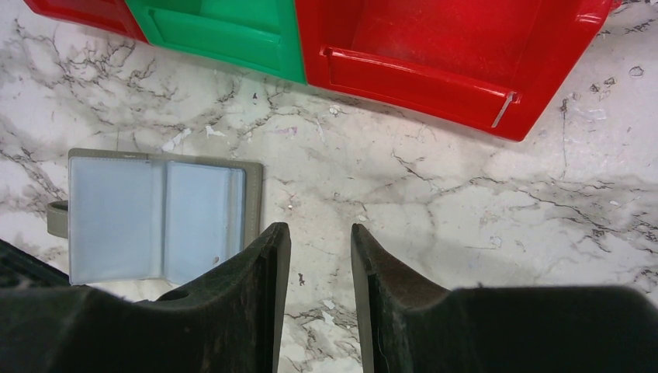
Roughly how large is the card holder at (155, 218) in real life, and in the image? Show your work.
Real span ≈ 16.0 cm
Opposite edges: (47, 215), (259, 227)
Span in pixels = √((259 - 47)² + (227 - 215)²) = 212 px
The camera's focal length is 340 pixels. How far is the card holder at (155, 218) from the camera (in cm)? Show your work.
Depth = focal length · real span / span in pixels = 340 · 16.0 / 212 = 25.7 cm
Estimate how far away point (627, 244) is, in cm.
18.0
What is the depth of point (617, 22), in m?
0.17
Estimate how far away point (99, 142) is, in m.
0.29
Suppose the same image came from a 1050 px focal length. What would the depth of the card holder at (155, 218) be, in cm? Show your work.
Depth = focal length · real span / span in pixels = 1050 · 16.0 / 212 = 79.2 cm
